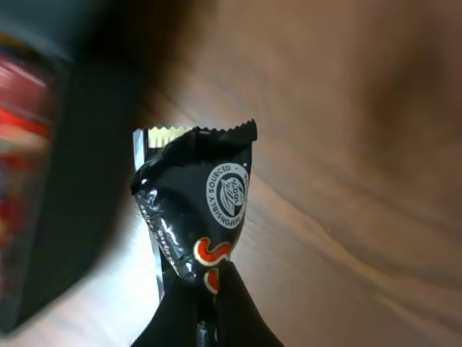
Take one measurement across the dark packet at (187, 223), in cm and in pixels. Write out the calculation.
True span: about 4.0 cm
Edge pixels: (182, 277), (197, 127)
Span in the image = sqrt((197 - 182)^2 + (277 - 127)^2) = 151 px
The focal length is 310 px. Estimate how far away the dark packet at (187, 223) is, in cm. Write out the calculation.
Distance from the camera = focal length * true span / span in the image = 310 * 4.0 / 151 = 8.2 cm
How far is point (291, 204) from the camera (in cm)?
21.2
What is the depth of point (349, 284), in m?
0.21
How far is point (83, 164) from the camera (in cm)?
20.0
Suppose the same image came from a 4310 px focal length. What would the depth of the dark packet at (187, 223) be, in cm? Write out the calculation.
Distance from the camera = focal length * true span / span in the image = 4310 * 4.0 / 151 = 114.2 cm
